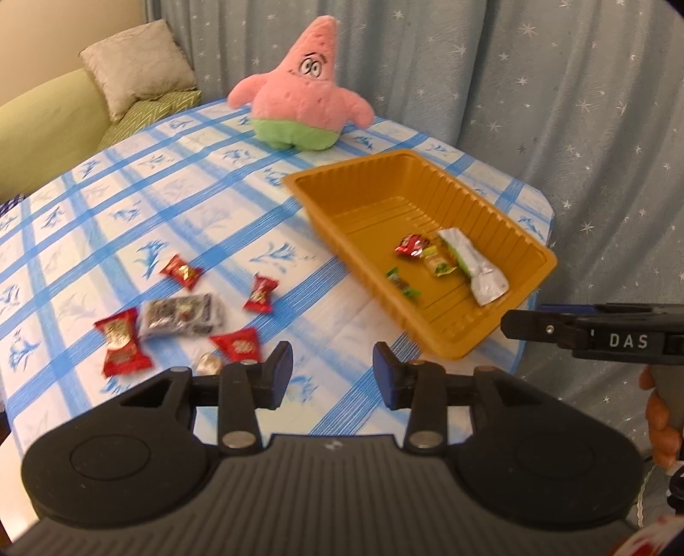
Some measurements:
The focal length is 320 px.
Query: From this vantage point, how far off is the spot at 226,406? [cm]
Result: about 7.2 cm
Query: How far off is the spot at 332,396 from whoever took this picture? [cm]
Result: about 26.3 cm
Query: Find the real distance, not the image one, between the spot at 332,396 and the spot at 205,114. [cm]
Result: about 70.0 cm
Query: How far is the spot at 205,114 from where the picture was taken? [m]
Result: about 0.661 m
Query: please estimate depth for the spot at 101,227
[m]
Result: about 0.381 m
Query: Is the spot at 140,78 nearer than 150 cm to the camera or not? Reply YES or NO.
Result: YES
